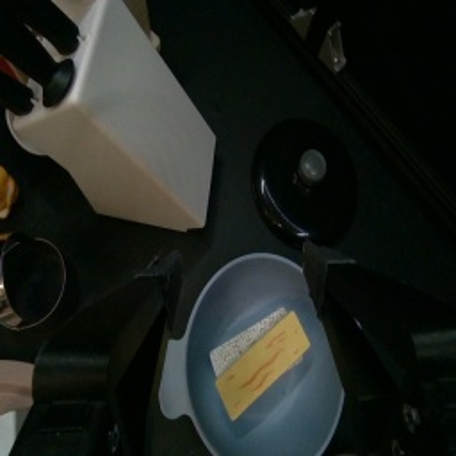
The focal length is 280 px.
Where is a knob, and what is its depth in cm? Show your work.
Pixel: (307, 173)
Endpoints: (298, 166), (325, 166)
Span in pixels = 325 − 298 = 27 px
Actual span ≈ 2.6 cm
Depth = focal length × actual span / span in pixels = 280 × 2.6 / 27 = 27.0 cm
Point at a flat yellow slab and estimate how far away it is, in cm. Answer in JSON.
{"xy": [269, 366], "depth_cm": 21.6}
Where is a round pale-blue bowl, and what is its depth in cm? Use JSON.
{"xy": [196, 330], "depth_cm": 22.0}
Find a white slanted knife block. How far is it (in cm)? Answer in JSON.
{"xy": [125, 125], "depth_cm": 18.2}
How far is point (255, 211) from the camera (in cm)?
29.2
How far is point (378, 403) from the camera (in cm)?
10.2
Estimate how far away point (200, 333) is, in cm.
22.9
